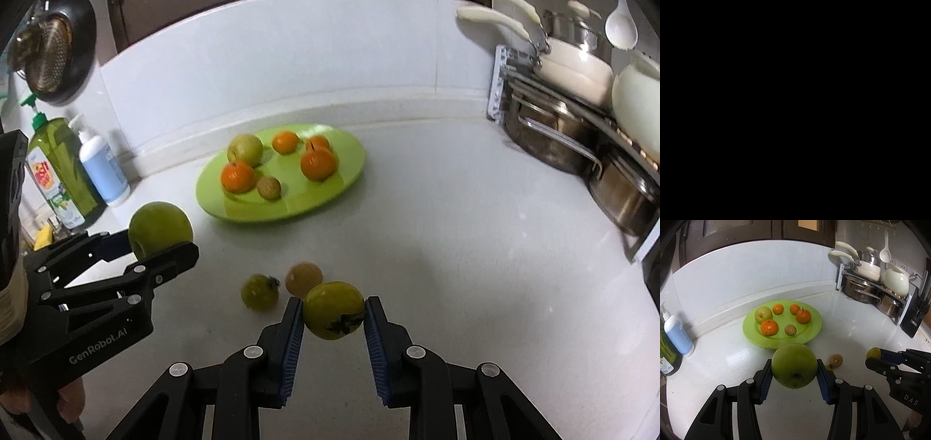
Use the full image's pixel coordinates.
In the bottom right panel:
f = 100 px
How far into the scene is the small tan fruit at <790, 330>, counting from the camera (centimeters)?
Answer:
roughly 24.2 cm
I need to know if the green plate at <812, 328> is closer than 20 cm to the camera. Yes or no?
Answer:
no
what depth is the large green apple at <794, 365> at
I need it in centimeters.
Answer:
roughly 9.0 cm
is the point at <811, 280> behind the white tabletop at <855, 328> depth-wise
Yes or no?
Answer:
yes
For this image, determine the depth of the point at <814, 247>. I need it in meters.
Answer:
roughly 0.321 m
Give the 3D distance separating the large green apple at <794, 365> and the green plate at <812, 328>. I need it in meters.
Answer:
roughly 0.181 m
